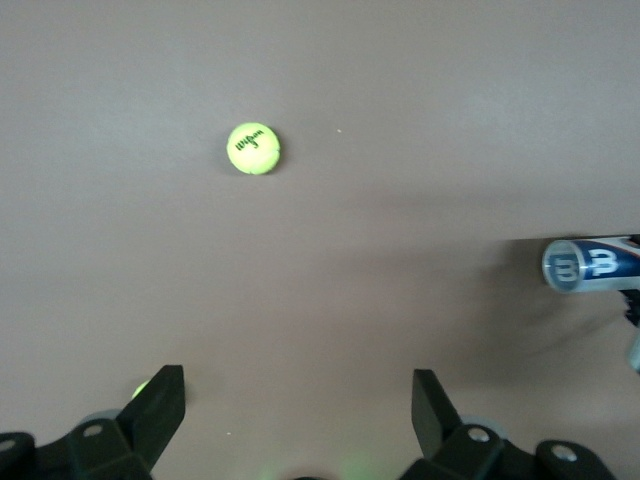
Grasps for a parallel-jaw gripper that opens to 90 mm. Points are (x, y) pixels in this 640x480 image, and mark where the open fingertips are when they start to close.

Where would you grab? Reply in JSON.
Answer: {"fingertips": [[250, 180], [258, 116]]}

